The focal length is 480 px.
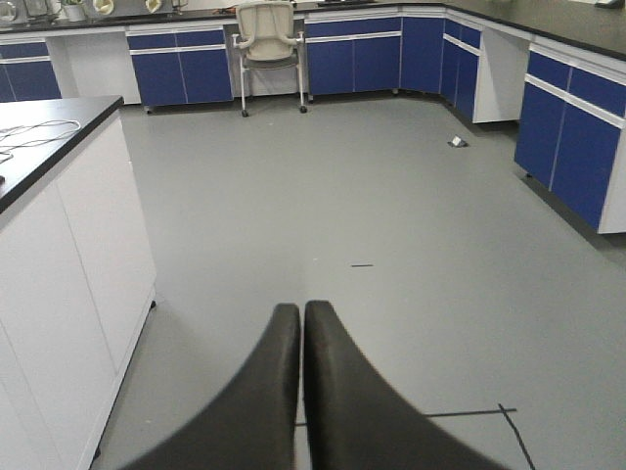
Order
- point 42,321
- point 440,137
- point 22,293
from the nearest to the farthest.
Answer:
1. point 22,293
2. point 42,321
3. point 440,137

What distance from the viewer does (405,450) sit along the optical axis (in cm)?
6.1

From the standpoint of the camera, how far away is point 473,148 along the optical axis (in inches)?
121.59

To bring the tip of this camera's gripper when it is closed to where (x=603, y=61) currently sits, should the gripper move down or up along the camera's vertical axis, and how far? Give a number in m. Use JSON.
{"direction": "up", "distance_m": 0.594}

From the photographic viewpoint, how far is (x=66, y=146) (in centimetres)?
116.3

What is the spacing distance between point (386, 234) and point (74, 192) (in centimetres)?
134.3

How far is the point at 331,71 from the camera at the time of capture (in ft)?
13.411

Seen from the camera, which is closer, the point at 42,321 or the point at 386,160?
the point at 42,321

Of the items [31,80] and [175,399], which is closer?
[175,399]

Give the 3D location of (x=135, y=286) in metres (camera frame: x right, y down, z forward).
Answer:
(-0.548, 0.241, 1.598)

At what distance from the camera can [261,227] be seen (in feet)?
7.504

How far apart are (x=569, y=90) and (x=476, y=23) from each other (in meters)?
1.215

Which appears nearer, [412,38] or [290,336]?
[290,336]

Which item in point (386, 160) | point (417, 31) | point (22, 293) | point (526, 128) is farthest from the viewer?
point (417, 31)

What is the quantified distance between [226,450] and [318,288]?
5.874 feet

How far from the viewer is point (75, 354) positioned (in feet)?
3.834

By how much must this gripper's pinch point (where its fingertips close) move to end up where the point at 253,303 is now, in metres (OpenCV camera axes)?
(-0.175, 0.300, 1.653)

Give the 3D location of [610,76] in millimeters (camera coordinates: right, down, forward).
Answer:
(1130, -499, 1767)

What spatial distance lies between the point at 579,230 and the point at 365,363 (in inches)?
91.65

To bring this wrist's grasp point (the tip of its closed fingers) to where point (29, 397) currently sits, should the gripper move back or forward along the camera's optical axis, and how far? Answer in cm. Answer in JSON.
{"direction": "forward", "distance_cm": 85.1}

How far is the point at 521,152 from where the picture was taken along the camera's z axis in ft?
8.436

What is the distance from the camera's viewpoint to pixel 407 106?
3.859m

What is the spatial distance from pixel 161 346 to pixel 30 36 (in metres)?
3.373

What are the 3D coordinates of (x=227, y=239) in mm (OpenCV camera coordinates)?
(-340, 119, 2214)

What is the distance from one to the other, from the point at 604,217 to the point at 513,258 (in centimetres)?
39.0

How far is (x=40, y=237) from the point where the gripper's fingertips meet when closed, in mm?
1093

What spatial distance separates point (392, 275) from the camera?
6.103 feet
